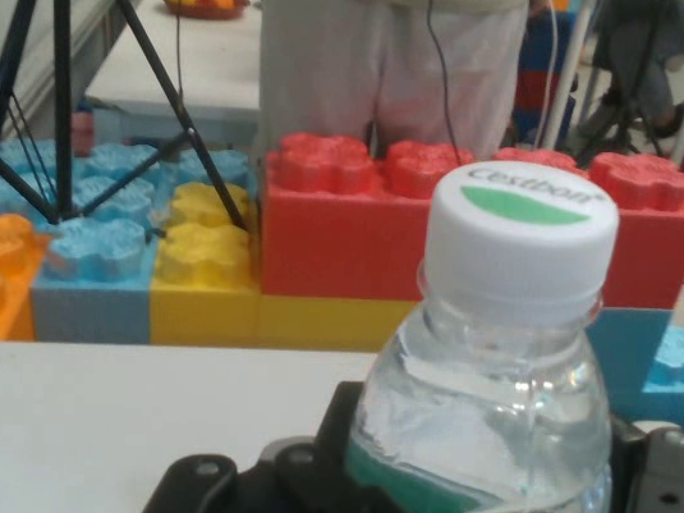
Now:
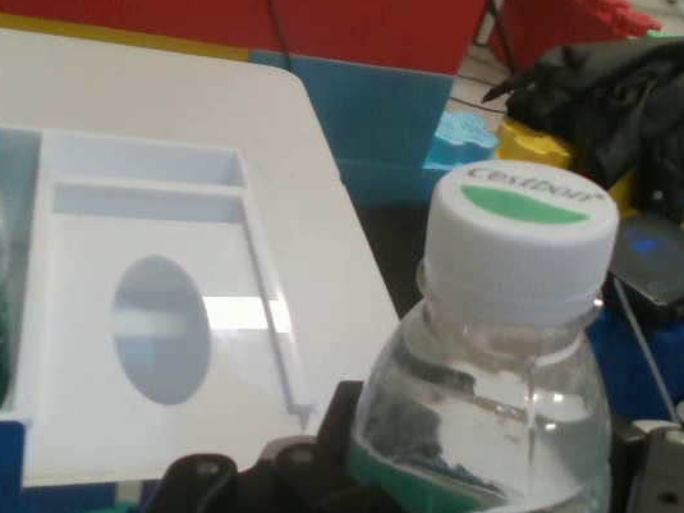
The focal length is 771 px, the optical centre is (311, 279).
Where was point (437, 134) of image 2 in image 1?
[657, 358]
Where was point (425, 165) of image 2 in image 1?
[645, 389]
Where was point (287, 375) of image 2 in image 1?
out of view
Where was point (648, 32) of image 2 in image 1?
out of view
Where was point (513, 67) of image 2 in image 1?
out of view
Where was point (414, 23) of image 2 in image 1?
[631, 269]
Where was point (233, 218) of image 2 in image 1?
out of view
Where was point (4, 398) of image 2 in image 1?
out of view
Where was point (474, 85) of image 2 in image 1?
hidden
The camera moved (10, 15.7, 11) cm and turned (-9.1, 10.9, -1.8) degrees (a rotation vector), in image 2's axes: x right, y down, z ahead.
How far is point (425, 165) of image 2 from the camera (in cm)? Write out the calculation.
Same point in image 1: (645, 389)
Lens distortion: small
Corrected for the turn = (645, 389) rotated by (9.1, -10.9, 1.8) degrees = (478, 270)
Disparity in y = 270 - 165 = 105 px
Pixels from centre = 270 - 279 = -9 px
Depth = (focal length * move down - pixels from centre * move ahead) / disparity = (771 * 15.7 - (-9) * 11) / 105 = (12104.7 - (-99)) / 105 = 12203.7 / 105 = 116.2 cm
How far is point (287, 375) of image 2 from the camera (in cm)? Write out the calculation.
Same point in image 1: out of view, so can't triangulate
Estimated depth: about 31.2 cm
